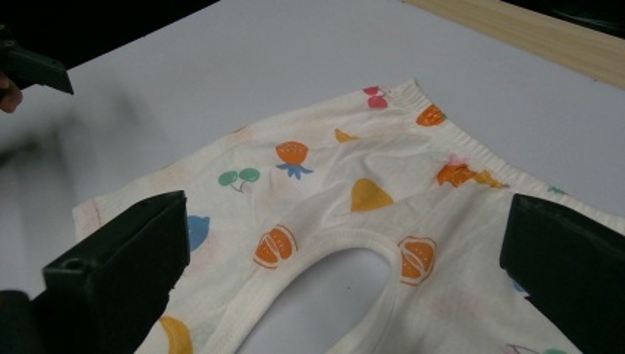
Please report the distance between the lens and the spot at pixel (299, 130).
(A) 18.2 cm
(B) 26.0 cm
(B)
Measure the spot at pixel (103, 130) to the spot at pixel (217, 214), straight line.
(A) 11.5 cm
(B) 25.9 cm
(C) 17.3 cm
(D) 7.7 cm
(C)
The spot at pixel (608, 282) is how far from the camera?
(A) 6.2 cm
(B) 9.5 cm
(A)
Find the depth of the spot at pixel (353, 136).
(A) 12.4 cm
(B) 24.3 cm
(C) 47.9 cm
(D) 6.3 cm
(B)
